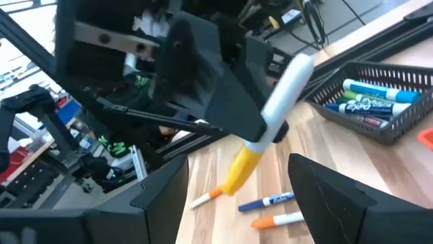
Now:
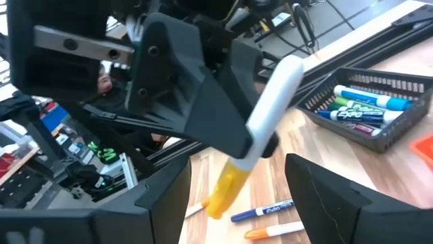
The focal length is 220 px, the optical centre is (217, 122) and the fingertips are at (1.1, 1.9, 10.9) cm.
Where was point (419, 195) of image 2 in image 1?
[427, 186]
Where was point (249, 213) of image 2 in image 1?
[256, 203]
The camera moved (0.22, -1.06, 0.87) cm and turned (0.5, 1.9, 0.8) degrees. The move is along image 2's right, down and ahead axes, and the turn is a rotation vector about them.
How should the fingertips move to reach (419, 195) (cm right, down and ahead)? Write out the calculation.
Match in image 1: (427, 186)
Lens distortion: small
Corrected for the turn = (427, 186) rotated by (-0.5, -1.9, -0.8) degrees = (415, 183)
Shift in y = 183 - 195 = -12 px
Pixels from centre = 183 - 122 = 61 px
Depth = (focal length * move down - pixels from centre * move ahead) / shift = (220 * (-1.06) - 61 * 0.87) / (-12) = (-233.2 - 53.07) / (-12) = -286.27 / (-12) = 23.9 cm
Right of the camera ≈ 22.3 cm
Down from the camera ≈ 8.0 cm
Offset = (right, down, depth) - fingertips = (22.3, 8.0, 23.9) - (1.1, 1.9, 10.9) = (21.2, 6.1, 13.0) cm
Between the fingers? no
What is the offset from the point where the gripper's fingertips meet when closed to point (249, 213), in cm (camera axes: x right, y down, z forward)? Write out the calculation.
Match in image 1: (256, 203)
Lens distortion: small, but the parallax is too slight for a reliable depth
Depth ≈ 34.0 cm
Right of the camera = (x - centre x) * depth / focal length = (249 - 217) * 34.0 / 220 = 4.9 cm
Down from the camera = (y - centre y) * depth / focal length = (213 - 122) * 34.0 / 220 = 14.1 cm
Offset = (right, down, depth) - fingertips = (4.9, 14.1, 34.0) - (1.1, 1.9, 10.9) = (3.8, 12.2, 23.1) cm
Between the fingers? no
